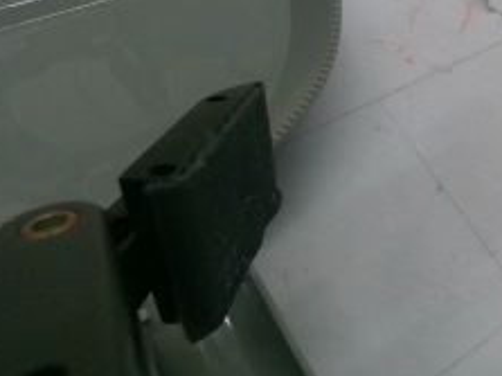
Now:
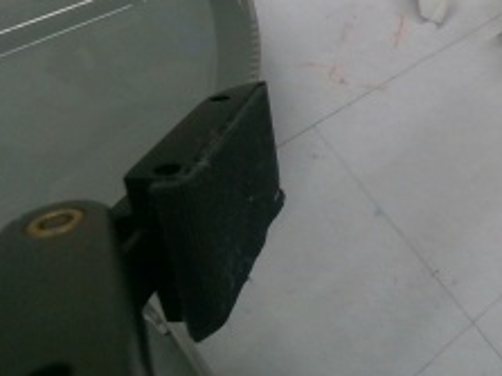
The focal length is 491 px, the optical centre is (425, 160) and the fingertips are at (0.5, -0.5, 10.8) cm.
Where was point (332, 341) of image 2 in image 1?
[388, 309]
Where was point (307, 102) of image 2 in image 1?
[374, 76]
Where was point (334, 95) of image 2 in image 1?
[401, 72]
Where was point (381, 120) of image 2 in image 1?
[446, 100]
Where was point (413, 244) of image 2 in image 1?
[472, 223]
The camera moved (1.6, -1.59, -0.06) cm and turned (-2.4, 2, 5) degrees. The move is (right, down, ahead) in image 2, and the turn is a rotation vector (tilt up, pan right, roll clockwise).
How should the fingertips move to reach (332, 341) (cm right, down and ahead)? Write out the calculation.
In image 1: (388, 309)
Lens distortion: small
Corrected for the turn = (388, 309) rotated by (2.4, -2, -5) degrees = (383, 291)
Disparity in x = 383 - 332 = 51 px
Pixels from centre = 383 - 425 = -42 px
Depth = (focal length * move right - pixels from centre * move ahead) / disparity = (491 * 1.6 - (-42) * (-0.06)) / 51 = (785.6 - 2.52) / 51 = 783.08 / 51 = 15.4 cm
Right of the camera = (x - centre x) * depth / focal length = (332 - 425) * 15.4 / 491 = -2.9 cm
Down from the camera = (y - centre y) * depth / focal length = (341 - 160) * 15.4 / 491 = 5.7 cm
Offset = (right, down, depth) - fingertips = (-2.9, 5.7, 15.4) - (0.5, -0.5, 10.8) = (-3.4, 6.2, 4.6) cm
Would the fingertips close on that exact spot? no
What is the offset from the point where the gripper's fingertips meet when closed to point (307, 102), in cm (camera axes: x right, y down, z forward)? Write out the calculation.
In image 1: (374, 76)
Lens distortion: small
Corrected for the turn = (374, 76) rotated by (2.4, -2, -5) degrees = (348, 60)
Disparity in y = 60 - 102 = -42 px
Pixels from centre = 60 - 160 = -100 px
Depth = (focal length * move down - pixels from centre * move ahead) / disparity = (491 * (-1.59) - (-100) * (-0.06)) / (-42) = (-780.69 - 6) / (-42) = -786.69 / (-42) = 18.7 cm
Right of the camera = (x - centre x) * depth / focal length = (307 - 425) * 18.7 / 491 = -4.5 cm
Down from the camera = (y - centre y) * depth / focal length = (102 - 160) * 18.7 / 491 = -2.2 cm
Offset = (right, down, depth) - fingertips = (-4.5, -2.2, 18.7) - (0.5, -0.5, 10.8) = (-5.0, -1.7, 7.9) cm
Would the fingertips close on that exact spot? no
